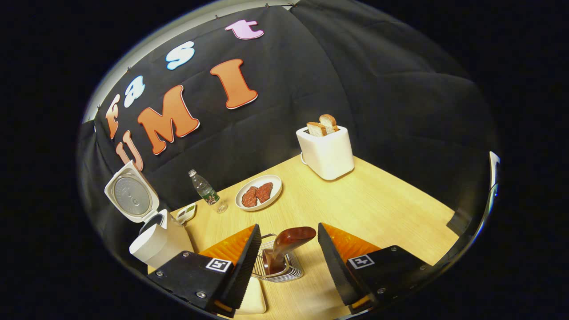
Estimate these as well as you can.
[request] What is the distance between the camera and point x=273, y=161?
a: 237.2 inches
b: 121.1 inches
c: 31.6 inches
d: 61.8 inches
[reply] c
[request] I need to know which of point x=257, y=91 and point x=311, y=181 is farther from the camera.
a: point x=257, y=91
b: point x=311, y=181
[reply] a
[request] How far away from the viewer does point x=217, y=168 sit?
a: 28.8 inches
b: 62.4 inches
c: 42.4 inches
[reply] a
[request] Point x=315, y=195 and point x=330, y=61: distance?
a: 32.9 inches
b: 107.6 inches
c: 59.5 inches
[reply] a
